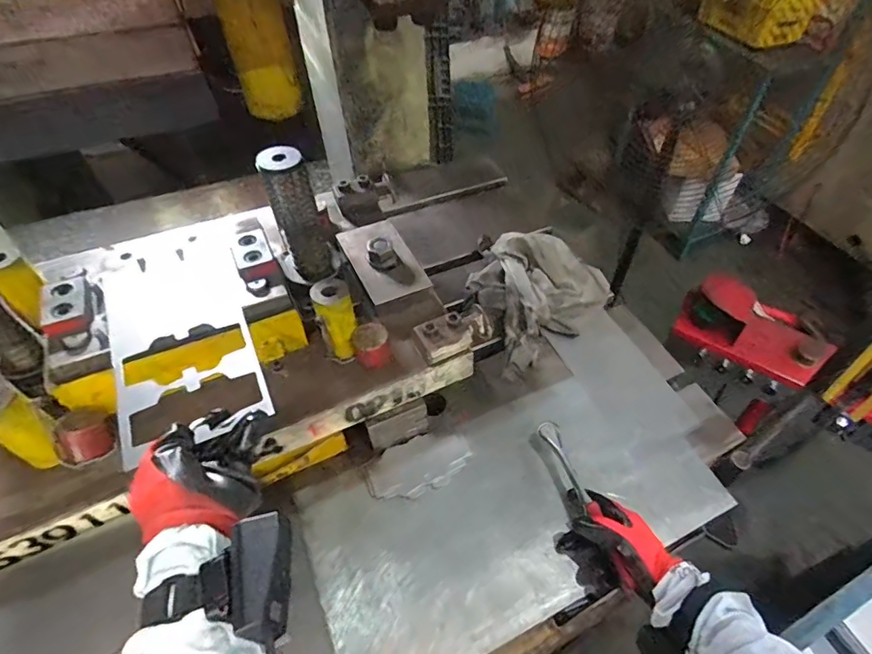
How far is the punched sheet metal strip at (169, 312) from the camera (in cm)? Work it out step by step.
Edges: (132, 239), (132, 469)
Real span: about 23.7 cm
Apparent span = 469 - 239 = 230 px
Focal length: about 510 px
Distance from the camera = focal length * real span / apparent span = 510 * 23.7 / 230 = 52.6 cm
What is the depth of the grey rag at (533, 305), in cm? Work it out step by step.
Edges: (502, 373), (611, 291)
Real span: about 22.1 cm
Apparent span = sqrt((611 - 502)^2 + (373 - 291)^2) = 136 px
Distance from the camera = focal length * real span / apparent span = 510 * 22.1 / 136 = 82.9 cm
